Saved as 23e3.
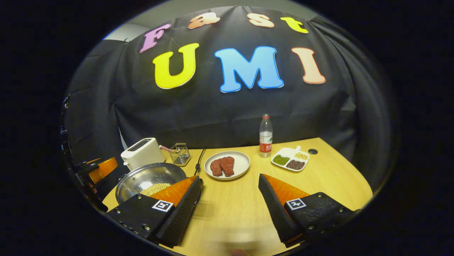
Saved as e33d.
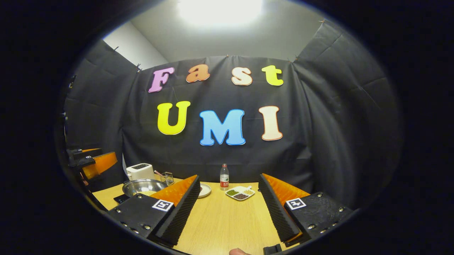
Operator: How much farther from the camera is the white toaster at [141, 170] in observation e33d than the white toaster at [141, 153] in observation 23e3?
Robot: 0.159 meters
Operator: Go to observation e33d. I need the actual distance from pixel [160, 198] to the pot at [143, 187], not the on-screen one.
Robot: About 0.654 meters
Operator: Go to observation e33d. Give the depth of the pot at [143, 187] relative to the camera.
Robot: About 0.453 meters
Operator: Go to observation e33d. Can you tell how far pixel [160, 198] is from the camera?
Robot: About 0.075 meters
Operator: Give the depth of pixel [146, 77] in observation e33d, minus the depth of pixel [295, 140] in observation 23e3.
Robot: 0.265 meters
